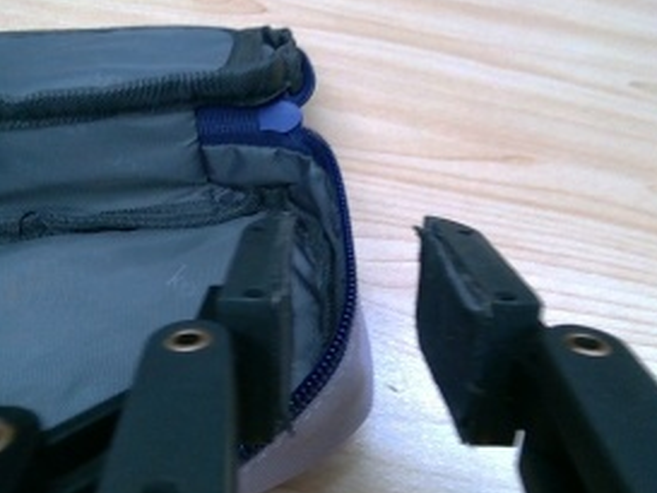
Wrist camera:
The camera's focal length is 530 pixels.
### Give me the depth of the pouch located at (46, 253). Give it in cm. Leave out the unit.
17.6

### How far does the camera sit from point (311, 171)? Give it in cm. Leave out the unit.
18.4

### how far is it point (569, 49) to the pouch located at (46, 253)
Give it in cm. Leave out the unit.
24.6

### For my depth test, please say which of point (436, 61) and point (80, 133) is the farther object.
point (436, 61)

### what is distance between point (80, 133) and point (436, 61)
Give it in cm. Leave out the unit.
15.8

